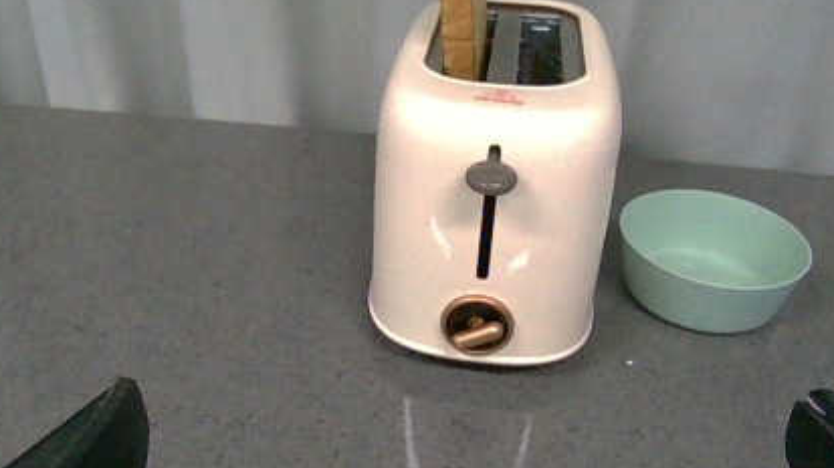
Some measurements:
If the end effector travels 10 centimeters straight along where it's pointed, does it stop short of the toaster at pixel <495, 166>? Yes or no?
Yes.
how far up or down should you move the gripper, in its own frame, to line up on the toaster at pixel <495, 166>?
8.5 centimeters down.
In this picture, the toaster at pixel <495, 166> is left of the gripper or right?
Right.
